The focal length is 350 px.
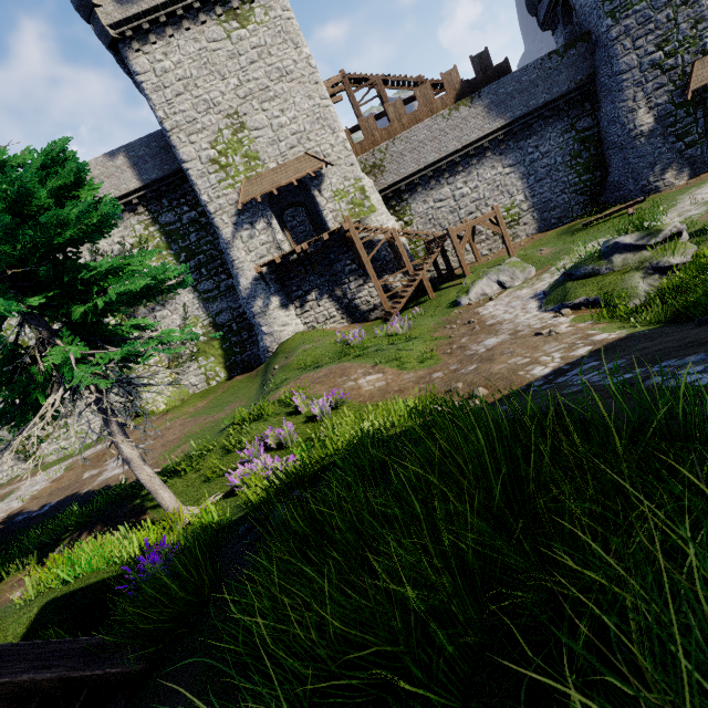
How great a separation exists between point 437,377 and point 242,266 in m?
16.7

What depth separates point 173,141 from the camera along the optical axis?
2069cm

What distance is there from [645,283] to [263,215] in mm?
19612

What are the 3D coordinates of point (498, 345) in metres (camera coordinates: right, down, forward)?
(4.06, -0.23, 9.95)

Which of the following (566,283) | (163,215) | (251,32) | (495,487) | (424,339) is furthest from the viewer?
(163,215)

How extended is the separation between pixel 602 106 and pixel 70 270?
2895 centimetres

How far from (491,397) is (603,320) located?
14.8 feet

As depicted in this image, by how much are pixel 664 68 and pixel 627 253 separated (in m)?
18.7

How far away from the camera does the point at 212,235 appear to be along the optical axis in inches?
966

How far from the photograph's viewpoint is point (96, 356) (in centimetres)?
615

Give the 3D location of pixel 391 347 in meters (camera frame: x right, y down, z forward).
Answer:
(1.42, -0.23, 13.55)

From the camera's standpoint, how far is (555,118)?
2328 centimetres

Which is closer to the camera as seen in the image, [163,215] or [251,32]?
[251,32]

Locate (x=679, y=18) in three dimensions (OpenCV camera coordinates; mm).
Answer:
(17443, -17976, 18953)

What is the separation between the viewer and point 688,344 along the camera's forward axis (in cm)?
459

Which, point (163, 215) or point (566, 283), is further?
point (163, 215)

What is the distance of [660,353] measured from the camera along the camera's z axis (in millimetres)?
4746

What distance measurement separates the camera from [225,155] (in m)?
21.2

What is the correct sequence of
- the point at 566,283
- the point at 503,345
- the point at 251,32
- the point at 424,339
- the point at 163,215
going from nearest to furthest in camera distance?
the point at 503,345
the point at 566,283
the point at 424,339
the point at 251,32
the point at 163,215

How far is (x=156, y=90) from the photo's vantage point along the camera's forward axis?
20109mm

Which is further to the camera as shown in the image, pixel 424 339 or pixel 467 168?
pixel 467 168

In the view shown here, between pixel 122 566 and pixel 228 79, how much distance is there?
25.0 meters

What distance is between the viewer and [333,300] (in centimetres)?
2369
